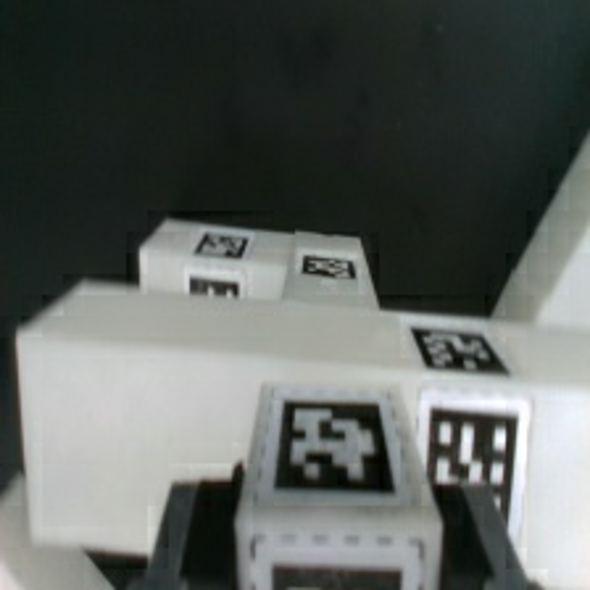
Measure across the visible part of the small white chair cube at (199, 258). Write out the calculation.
Actual span: about 5.6 cm
Edge pixels: (140, 253), (284, 266)
Span in pixels = sqrt((284 - 140)^2 + (266 - 253)^2) = 145 px
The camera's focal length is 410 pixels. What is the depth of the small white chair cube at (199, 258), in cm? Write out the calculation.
Distance = focal length * actual span / span in pixels = 410 * 5.6 / 145 = 15.8 cm
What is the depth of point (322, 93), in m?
0.19
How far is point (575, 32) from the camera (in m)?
0.18
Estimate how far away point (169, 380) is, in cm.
10.3
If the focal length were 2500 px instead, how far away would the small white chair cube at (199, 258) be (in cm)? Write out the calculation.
Distance = focal length * actual span / span in pixels = 2500 * 5.6 / 145 = 96.6 cm
